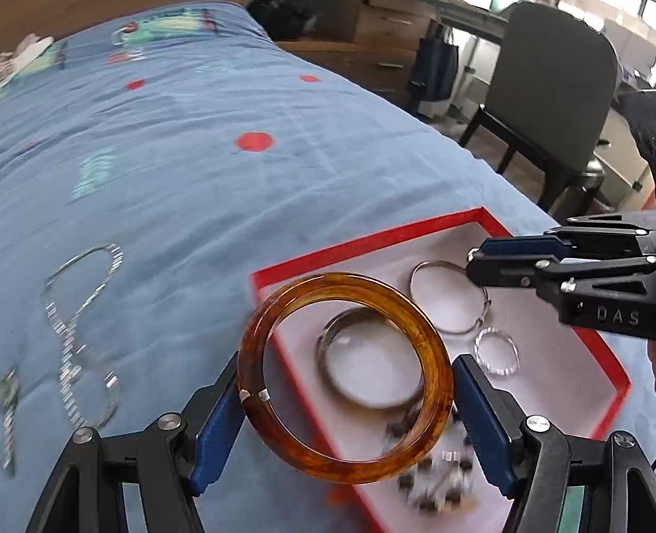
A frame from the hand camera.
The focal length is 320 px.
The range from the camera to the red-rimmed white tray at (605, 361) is 17.1cm.
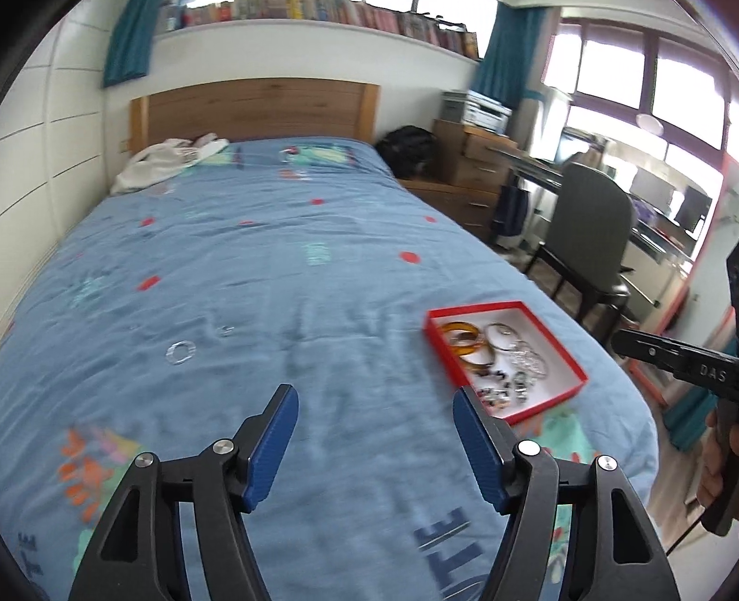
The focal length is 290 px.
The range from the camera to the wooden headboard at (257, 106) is 131.4cm.
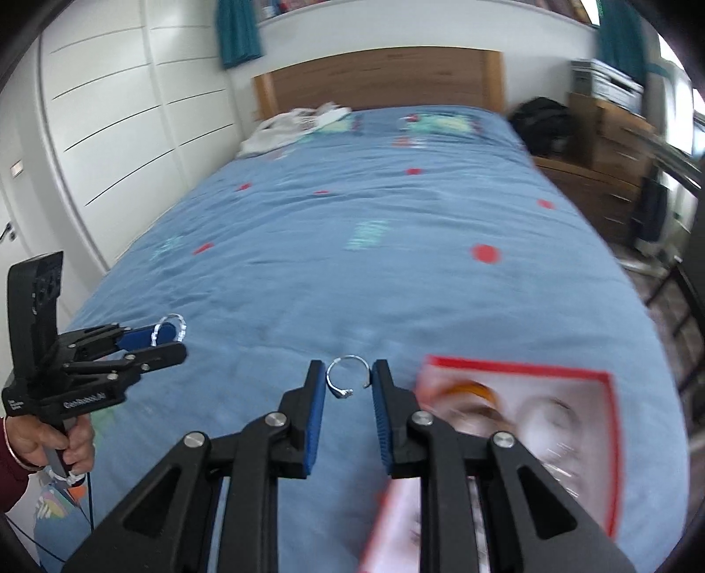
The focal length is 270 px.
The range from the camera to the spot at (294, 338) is 31.3cm.
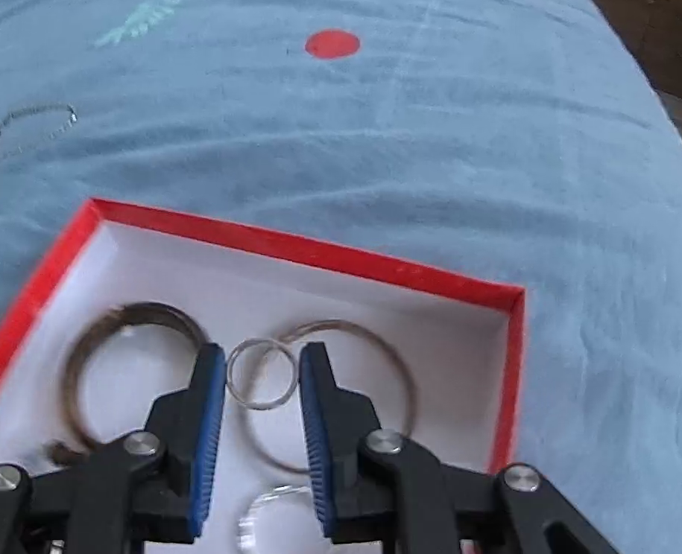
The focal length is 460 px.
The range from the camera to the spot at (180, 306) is 20.5cm.
